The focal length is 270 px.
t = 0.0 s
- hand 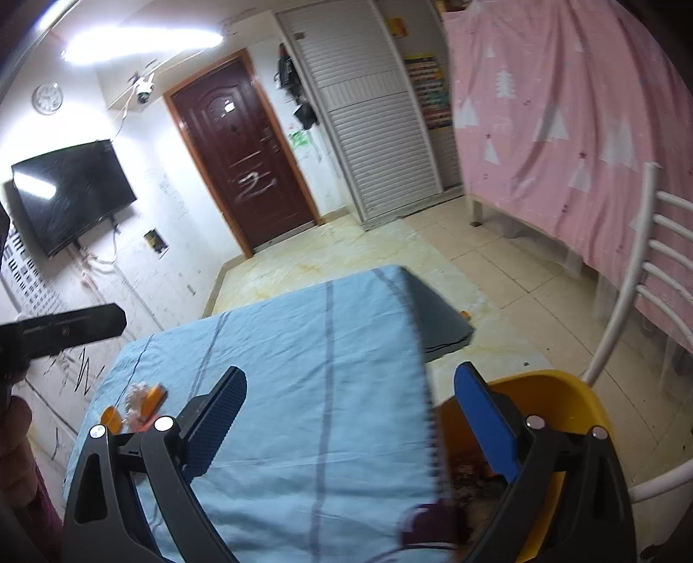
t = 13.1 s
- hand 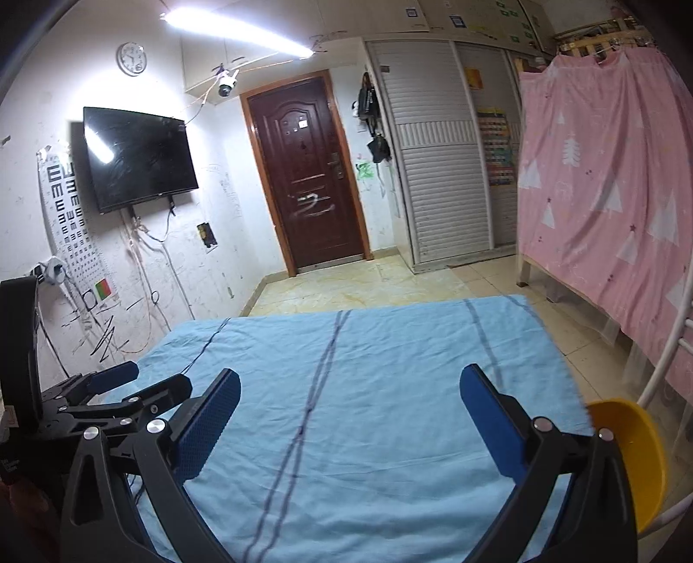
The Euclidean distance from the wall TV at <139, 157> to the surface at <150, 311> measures 0.81m.
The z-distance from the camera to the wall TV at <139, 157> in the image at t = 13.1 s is 0.92m.
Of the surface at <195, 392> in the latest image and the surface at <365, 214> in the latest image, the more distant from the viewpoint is the surface at <365, 214> in the latest image.
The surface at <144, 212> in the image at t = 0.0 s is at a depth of 1.49m.
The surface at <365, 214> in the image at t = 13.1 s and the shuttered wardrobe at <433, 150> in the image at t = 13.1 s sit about 0.99m from each other.
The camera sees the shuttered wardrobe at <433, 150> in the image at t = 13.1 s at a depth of 1.75m.
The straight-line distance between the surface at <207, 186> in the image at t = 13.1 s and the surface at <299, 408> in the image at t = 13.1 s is 2.16m.
